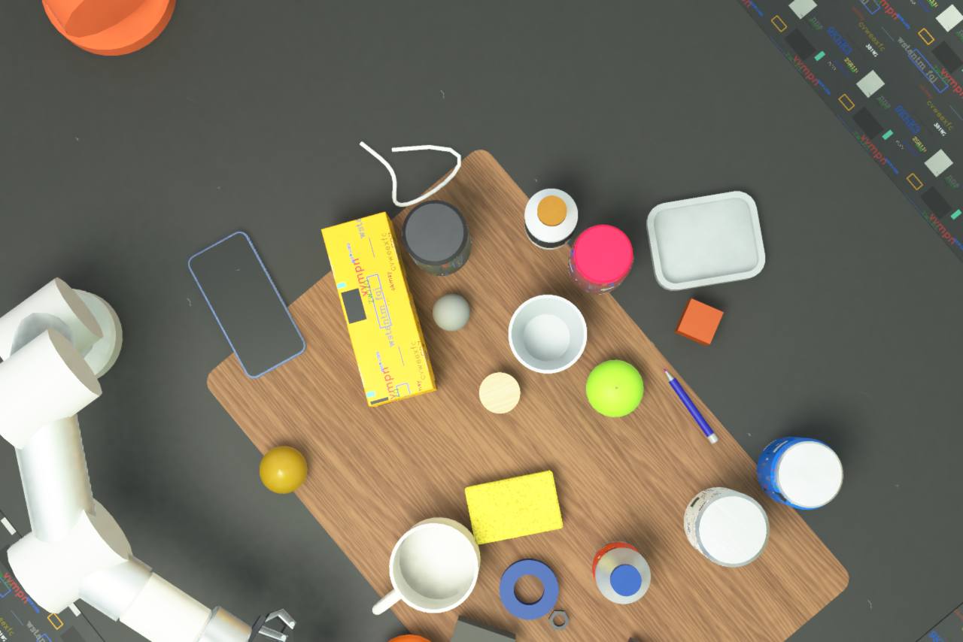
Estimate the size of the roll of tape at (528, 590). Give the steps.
Physical size ≈ 6.3 cm
Edges: (528, 558), (528, 619)
Size in pixels = 619 - 558 = 61 px
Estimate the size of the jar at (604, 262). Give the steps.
Physical size ≈ 6.1 cm
Edges: (574, 242), (625, 276)
Size in pixels = √((625 - 574)² + (276 - 242)²) = 61 px
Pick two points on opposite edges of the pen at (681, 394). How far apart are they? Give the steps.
Physical size ≈ 9.4 cm
Edges: (663, 368), (715, 441)
Size in pixels = √((715 - 663)² + (441 - 368)²) = 90 px
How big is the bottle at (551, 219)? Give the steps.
Physical size ≈ 5.3 cm
Edges: (524, 219), (577, 219)
Size in pixels = 577 - 524 = 53 px
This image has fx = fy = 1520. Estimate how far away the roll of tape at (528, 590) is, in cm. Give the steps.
Depth = focal length × physical size / size in pixels = 1520 × 6.3 / 61 = 157.0 cm
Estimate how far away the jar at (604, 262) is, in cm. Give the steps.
Depth = focal length × physical size / size in pixels = 1520 × 6.1 / 61 = 152.0 cm
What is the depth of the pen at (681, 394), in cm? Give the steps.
Depth = focal length × physical size / size in pixels = 1520 × 9.4 / 90 = 158.8 cm
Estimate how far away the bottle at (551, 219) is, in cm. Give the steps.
Depth = focal length × physical size / size in pixels = 1520 × 5.3 / 53 = 152.0 cm
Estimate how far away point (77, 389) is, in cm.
133.7
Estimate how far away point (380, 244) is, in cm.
155.1
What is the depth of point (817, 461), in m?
1.50
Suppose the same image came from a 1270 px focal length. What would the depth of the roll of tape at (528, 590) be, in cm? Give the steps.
Depth = focal length × physical size / size in pixels = 1270 × 6.3 / 61 = 131.2 cm
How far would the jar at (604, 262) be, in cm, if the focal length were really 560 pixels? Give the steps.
Depth = focal length × physical size / size in pixels = 560 × 6.1 / 61 = 56.0 cm
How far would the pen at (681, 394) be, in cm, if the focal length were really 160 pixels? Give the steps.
Depth = focal length × physical size / size in pixels = 160 × 9.4 / 90 = 16.7 cm
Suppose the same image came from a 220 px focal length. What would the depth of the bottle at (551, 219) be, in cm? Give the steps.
Depth = focal length × physical size / size in pixels = 220 × 5.3 / 53 = 22.0 cm
